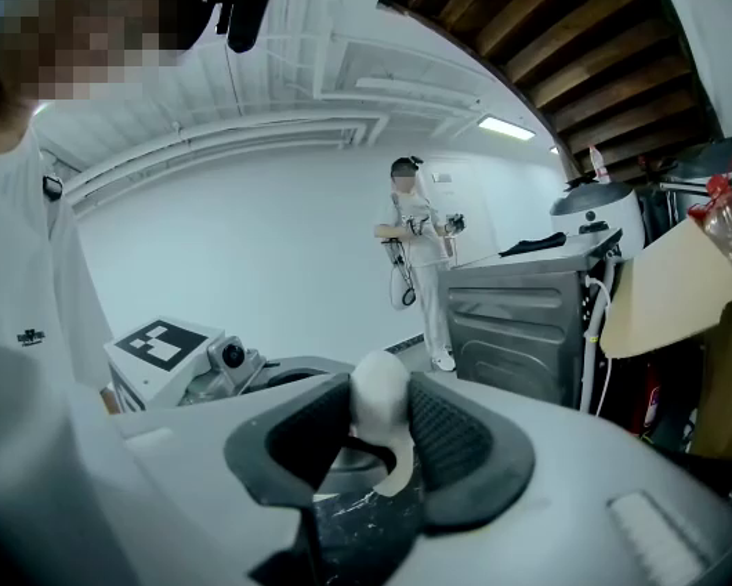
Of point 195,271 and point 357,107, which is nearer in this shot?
point 357,107

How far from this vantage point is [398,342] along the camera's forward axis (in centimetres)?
214.3

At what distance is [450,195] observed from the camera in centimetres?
225.9

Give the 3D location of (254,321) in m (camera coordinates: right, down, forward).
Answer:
(-0.986, 0.264, 1.761)

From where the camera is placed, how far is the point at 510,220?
8.352 feet

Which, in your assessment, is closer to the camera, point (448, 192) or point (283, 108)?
point (283, 108)

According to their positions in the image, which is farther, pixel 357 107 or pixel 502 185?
pixel 502 185

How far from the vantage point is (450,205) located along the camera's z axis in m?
2.261

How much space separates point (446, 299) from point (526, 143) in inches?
168.79

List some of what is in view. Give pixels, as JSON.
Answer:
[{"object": "soap", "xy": [380, 402]}]

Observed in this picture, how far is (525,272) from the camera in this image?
42.7 cm

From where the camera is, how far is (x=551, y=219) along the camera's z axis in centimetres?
88.5

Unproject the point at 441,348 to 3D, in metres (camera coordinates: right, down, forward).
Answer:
(0.600, 0.460, 1.611)

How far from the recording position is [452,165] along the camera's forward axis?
225.9cm

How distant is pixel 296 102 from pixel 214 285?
6.004 ft

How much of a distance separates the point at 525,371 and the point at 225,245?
85.18 inches

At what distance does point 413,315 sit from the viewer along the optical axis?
2176 millimetres

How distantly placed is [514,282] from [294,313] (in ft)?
5.696
